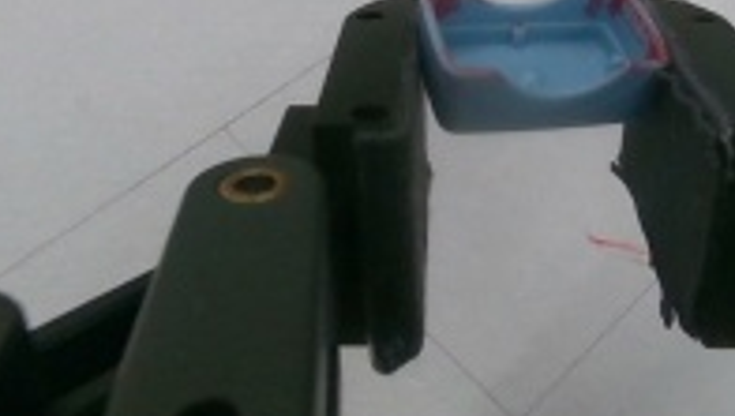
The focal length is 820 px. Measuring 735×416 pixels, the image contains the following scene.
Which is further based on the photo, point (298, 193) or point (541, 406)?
point (541, 406)

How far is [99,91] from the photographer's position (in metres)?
0.198

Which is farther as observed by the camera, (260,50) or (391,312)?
(260,50)

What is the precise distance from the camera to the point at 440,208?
6.73 inches

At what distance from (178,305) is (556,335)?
10.2cm

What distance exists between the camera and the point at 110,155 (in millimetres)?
187

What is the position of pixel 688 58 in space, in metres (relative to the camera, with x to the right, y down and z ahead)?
(0.038, -0.018, 0.091)

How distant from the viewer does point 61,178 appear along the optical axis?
0.185 m

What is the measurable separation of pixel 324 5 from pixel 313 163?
128mm

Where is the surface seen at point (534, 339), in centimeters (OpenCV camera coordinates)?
(3.2, 2.5, 15.4)

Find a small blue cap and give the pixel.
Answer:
(538, 50)

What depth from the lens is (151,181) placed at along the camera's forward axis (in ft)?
0.599

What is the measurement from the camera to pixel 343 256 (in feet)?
0.287

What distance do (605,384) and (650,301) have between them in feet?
0.064

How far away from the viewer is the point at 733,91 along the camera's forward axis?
85 mm

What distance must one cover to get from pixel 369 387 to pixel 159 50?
0.101 m

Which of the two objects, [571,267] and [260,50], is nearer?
[571,267]

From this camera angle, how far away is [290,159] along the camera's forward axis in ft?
0.267
